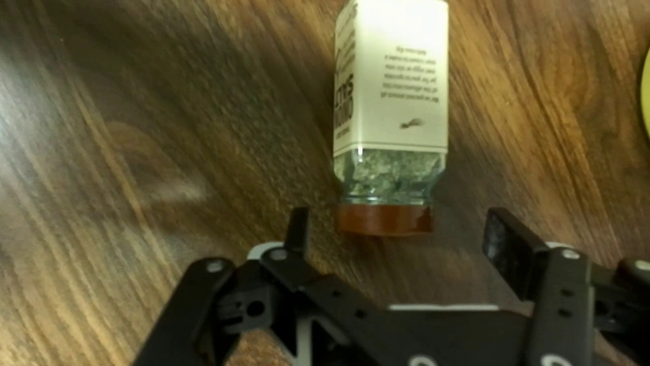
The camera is 18 cm above the table.
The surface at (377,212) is 4 cm above the table.
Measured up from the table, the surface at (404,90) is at 4 cm.
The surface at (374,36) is 4 cm above the table.
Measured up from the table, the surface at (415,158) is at 4 cm.
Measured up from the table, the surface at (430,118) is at 4 cm.
